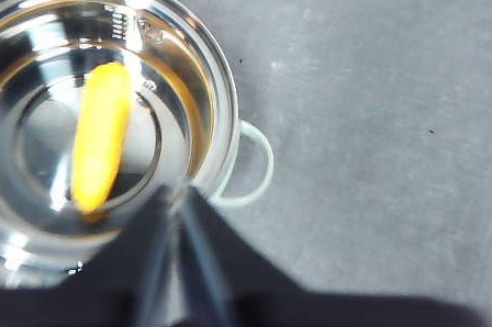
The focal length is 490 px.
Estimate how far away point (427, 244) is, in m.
0.51
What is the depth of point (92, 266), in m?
0.09
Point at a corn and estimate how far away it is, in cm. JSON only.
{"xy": [102, 120], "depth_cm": 43.9}
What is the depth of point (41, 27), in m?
0.43
